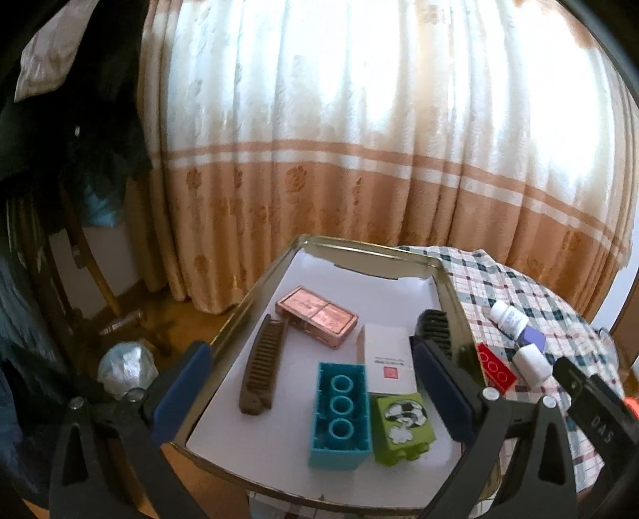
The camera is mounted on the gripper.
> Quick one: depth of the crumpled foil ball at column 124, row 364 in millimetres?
558 mm
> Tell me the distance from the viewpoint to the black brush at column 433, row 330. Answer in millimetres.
179 mm
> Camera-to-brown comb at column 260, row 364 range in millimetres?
175 mm
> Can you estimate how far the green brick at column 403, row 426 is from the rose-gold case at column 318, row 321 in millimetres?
123 mm
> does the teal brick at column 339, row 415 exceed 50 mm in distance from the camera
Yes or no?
Yes
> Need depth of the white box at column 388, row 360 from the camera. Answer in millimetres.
175 mm
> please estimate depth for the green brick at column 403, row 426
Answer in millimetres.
119 mm
